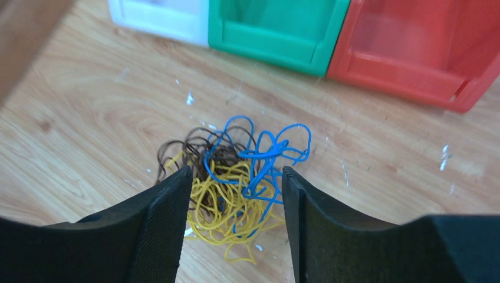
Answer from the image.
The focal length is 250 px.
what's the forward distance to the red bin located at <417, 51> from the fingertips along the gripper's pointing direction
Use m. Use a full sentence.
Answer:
Moving straight along its axis, the tool tip reaches the level of the red bin located at <417, 51> after 0.155 meters.
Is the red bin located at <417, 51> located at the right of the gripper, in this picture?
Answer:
yes
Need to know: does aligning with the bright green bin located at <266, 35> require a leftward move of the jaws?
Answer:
no
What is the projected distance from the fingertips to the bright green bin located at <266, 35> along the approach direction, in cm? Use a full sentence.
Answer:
The fingertips would come level with the bright green bin located at <266, 35> after a forward move of 14.4 centimeters.
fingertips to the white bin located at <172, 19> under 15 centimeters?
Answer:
no
